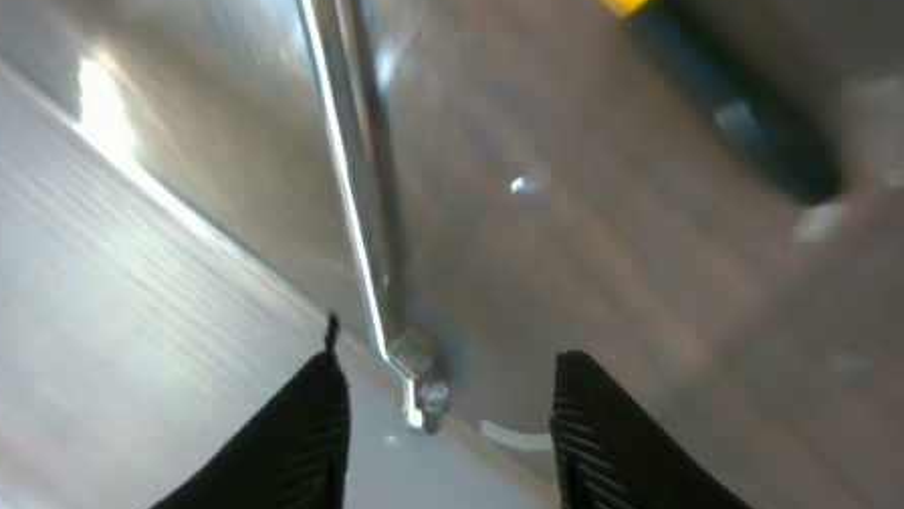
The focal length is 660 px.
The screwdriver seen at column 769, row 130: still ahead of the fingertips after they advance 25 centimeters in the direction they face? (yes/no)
no
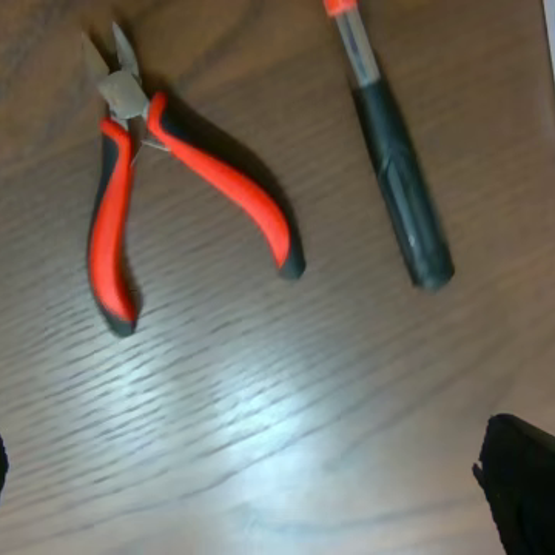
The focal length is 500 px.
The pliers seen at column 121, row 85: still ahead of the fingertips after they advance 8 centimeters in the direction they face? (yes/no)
yes
